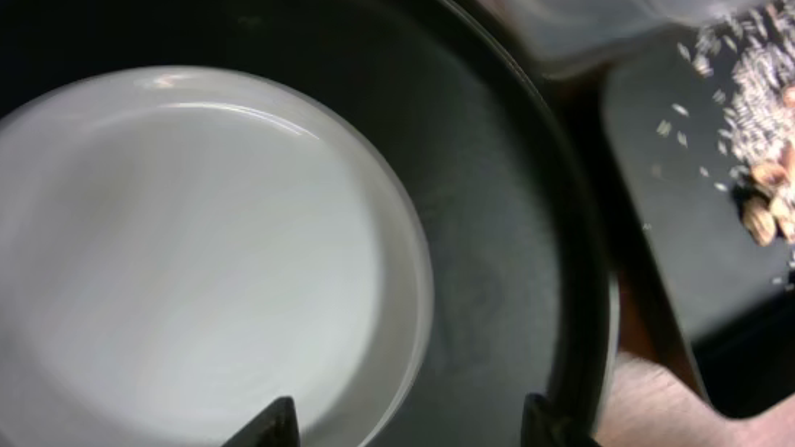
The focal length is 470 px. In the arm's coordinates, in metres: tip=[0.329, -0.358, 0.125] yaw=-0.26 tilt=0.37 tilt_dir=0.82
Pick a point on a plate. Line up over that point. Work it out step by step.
Plate: at (190, 269)
Spot straight below the gripper: (361, 290)
Gap right in the image ≈ -0.074 m
Gap up in the image ≈ 0.011 m
Image right, in the arm's axes = (cos(yaw), sin(yaw)) = (cos(-0.26), sin(-0.26)) = (0.966, -0.257)
Image up, in the arm's axes = (-sin(yaw), cos(yaw)) = (0.257, 0.966)
Move = gap right * image right + gap up * image up = -0.074 * (0.966, -0.257) + 0.011 * (0.257, 0.966) = (-0.069, 0.030) m
New position = tip + move = (0.329, -0.358) + (-0.069, 0.030) = (0.260, -0.328) m
Length of the move = sqrt((-0.069)^2 + 0.030^2) = 0.075 m
Lined up to begin with (within 0.02 m)? 0.075 >= 0.02, so no
